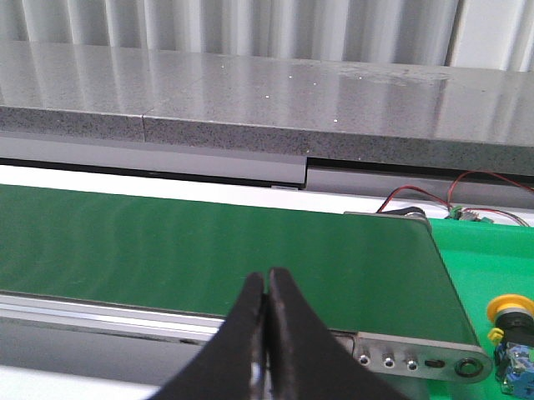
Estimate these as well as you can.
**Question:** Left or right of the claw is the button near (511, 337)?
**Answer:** right

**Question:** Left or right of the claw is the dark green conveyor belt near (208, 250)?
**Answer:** left

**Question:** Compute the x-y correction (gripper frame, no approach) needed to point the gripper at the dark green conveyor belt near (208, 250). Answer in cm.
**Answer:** left by 4.9, then down by 8.9

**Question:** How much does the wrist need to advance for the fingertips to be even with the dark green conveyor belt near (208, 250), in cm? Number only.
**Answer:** 19.2

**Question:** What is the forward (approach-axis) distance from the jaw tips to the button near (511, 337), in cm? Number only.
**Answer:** 14.9

